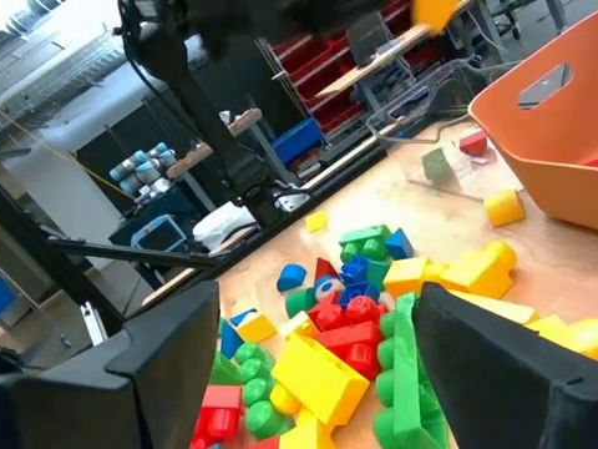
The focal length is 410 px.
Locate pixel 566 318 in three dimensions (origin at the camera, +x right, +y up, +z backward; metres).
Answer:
(0.182, -0.064, -0.279)

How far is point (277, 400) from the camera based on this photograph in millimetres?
316

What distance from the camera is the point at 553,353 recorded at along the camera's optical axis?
0.226ft

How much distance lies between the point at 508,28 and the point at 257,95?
228.4 cm

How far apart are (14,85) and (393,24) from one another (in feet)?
11.013

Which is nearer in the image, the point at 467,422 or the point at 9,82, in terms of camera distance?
the point at 467,422

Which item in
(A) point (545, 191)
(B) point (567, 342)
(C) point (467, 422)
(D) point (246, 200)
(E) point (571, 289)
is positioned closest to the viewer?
(C) point (467, 422)

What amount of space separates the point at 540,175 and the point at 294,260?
37.3 centimetres

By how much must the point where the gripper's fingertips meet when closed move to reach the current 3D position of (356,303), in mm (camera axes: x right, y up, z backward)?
(46, -53, -258)

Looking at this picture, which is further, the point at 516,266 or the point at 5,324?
the point at 5,324

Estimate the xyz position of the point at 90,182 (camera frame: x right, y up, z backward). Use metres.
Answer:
(-2.285, 0.456, -4.308)

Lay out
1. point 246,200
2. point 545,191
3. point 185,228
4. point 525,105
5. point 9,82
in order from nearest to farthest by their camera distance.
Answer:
point 545,191 < point 525,105 < point 246,200 < point 185,228 < point 9,82

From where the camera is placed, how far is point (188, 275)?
2.649 ft

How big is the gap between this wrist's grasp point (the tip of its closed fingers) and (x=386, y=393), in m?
0.202

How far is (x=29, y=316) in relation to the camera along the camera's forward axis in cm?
366.2

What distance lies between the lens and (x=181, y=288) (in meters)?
0.798

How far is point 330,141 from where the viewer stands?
145.50 inches

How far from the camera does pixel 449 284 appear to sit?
332 millimetres

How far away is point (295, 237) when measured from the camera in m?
0.701

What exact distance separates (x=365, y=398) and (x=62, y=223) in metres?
4.760

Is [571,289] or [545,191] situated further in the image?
[545,191]

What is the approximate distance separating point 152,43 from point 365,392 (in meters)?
0.546

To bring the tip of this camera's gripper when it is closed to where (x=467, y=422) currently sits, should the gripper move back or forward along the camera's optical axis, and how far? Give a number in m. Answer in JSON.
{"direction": "back", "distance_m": 0.028}

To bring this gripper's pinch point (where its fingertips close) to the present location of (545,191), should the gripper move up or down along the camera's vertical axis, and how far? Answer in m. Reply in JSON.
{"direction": "up", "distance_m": 0.046}

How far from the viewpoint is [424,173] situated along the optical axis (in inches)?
22.82

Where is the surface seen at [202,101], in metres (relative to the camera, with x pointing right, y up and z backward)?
(-0.158, 0.200, -0.654)

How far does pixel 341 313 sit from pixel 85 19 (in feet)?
13.905
